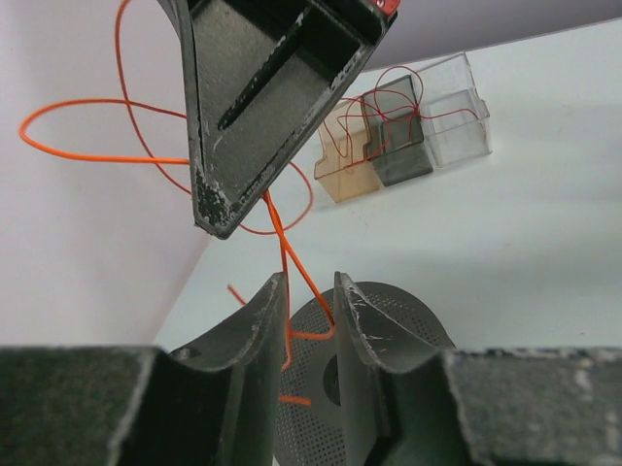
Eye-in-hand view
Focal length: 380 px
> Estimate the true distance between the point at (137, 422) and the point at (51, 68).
That's roughly 61.8 cm.
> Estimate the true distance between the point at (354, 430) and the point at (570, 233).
That's roughly 41.2 cm.
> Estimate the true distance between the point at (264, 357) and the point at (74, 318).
That's roughly 55.9 cm.
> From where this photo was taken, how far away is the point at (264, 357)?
Estimated at 8.7 cm.
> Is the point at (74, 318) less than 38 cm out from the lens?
no
